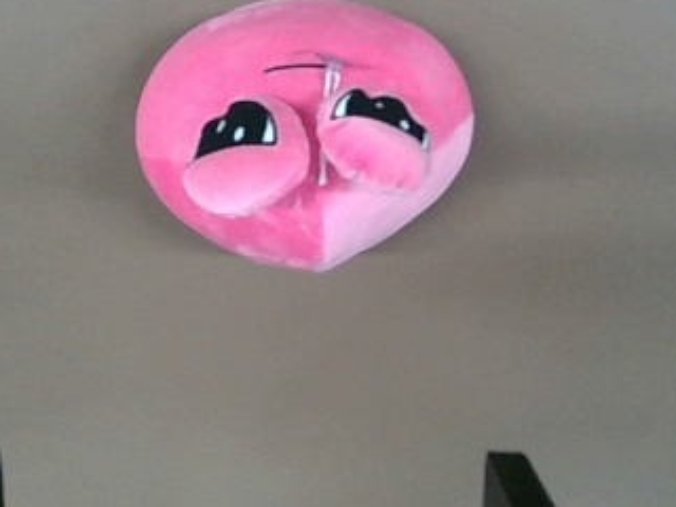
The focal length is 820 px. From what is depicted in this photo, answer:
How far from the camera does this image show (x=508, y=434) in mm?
629

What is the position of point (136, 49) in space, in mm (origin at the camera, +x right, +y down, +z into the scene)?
(-131, -132, 517)

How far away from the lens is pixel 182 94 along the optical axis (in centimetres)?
42.5

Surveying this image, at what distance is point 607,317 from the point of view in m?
0.600

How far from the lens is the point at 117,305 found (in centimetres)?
57.8

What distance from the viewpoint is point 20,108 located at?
0.526 m

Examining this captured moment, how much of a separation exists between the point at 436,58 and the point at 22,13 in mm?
266

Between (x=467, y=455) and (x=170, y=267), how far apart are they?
0.264 m

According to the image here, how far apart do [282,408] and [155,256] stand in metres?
0.147

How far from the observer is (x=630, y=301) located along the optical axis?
0.597m

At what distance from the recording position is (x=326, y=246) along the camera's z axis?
437 millimetres

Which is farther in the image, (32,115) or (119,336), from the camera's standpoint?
(119,336)

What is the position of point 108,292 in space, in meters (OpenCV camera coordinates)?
(-0.162, 0.027, 0.574)

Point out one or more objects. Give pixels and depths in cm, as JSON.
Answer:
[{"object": "toy", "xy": [311, 140], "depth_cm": 39.8}]

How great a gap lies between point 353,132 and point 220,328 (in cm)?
26.4

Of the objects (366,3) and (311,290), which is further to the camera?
(311,290)

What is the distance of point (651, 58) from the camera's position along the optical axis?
1.761 ft
